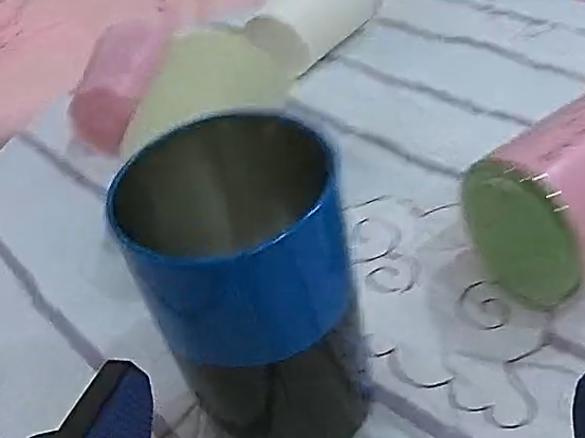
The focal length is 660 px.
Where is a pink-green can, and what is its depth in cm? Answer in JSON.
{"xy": [556, 205], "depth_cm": 21.9}
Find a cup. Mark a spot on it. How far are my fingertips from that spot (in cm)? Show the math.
Where the fingertips would meet: at (367, 383), depth ~ 12.9 cm
Cup: at (226, 224), depth ~ 19.4 cm
Ahead = object depth - fingertip depth = 19.4 - 12.9 = 6.5 cm
Right of the fingertips ~ -4.2 cm
Down from the fingertips ~ -3.0 cm
Straight-line distance = sqrt(ahead**2 + right**2 + down**2) = sqrt(6.5**2 + (-4.2)**2 + (-3.0)**2) = 8.3 cm
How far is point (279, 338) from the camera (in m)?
0.167
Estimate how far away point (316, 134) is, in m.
0.178
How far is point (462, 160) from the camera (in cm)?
33.9
